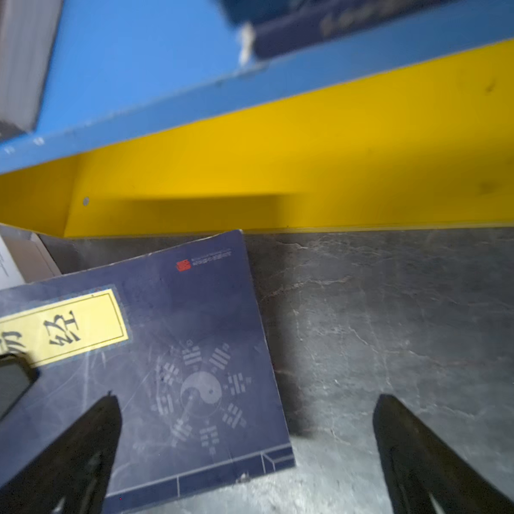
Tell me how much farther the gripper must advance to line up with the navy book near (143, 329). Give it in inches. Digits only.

2.5

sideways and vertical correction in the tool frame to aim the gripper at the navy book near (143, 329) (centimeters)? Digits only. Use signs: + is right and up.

[-5.6, -2.3]

